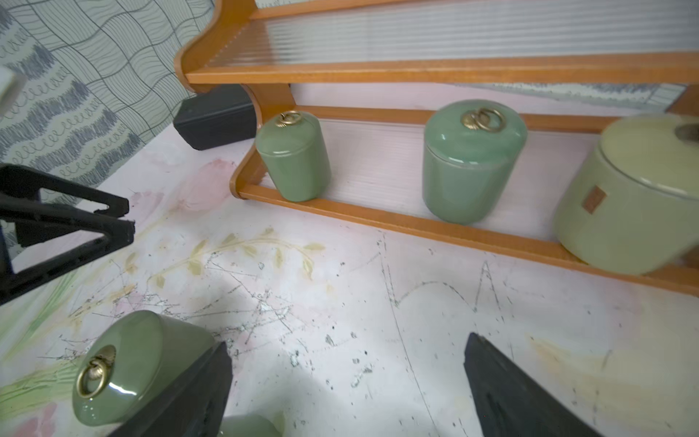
Lining the jaws up with the sage green canister at [627, 213] requires a translation of 0.19 meters right and 0.01 meters up.
The forward offset of the small brown tag at [595, 196] from the gripper's fingertips along the gripper's axis is 0.10 meters.
The lateral and vertical move bringing the gripper in line with the small brown tag at [595, 196] is 0.18 meters right and 0.02 meters up.
The approach depth from the fingertips to the sage green canister at [627, 213] is about 0.09 meters.
